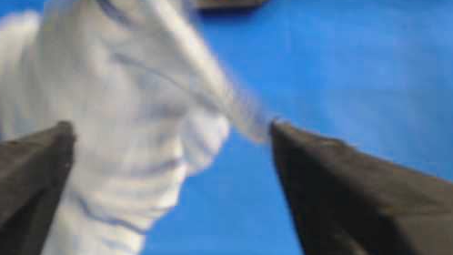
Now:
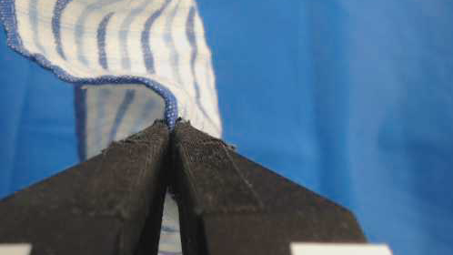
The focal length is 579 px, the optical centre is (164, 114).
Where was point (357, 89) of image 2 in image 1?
hidden
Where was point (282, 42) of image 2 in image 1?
hidden
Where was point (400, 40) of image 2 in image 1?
[389, 147]
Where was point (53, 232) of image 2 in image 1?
on the gripper
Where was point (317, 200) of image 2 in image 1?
on the gripper
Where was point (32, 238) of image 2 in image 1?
on the gripper
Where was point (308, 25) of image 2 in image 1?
hidden
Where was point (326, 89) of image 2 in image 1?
hidden
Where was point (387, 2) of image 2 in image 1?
[373, 112]
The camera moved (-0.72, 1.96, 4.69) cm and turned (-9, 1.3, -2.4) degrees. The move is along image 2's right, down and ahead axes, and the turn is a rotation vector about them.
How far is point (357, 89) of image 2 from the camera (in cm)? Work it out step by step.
In image 1: hidden, so can't triangulate
Depth by eye ≈ 52.2 cm
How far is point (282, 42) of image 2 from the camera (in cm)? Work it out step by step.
In image 1: hidden, so can't triangulate
Depth by eye ≈ 53.8 cm
